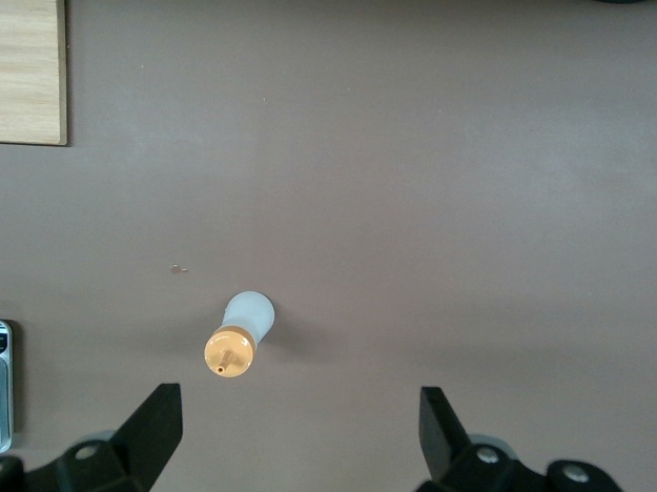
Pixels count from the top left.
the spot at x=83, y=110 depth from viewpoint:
57 centimetres.
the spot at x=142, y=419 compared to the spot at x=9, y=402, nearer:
The spot at x=142, y=419.
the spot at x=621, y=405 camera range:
61 centimetres.
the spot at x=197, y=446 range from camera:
62 centimetres.
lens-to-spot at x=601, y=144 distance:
57 centimetres.
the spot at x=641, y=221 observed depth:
58 centimetres.
